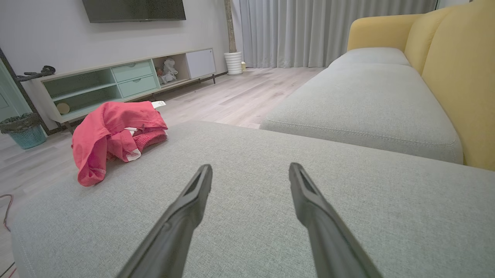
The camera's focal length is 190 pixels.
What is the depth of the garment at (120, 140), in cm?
41.4
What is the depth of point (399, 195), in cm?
24.7
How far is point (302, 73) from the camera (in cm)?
303.7
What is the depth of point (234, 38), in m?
3.296
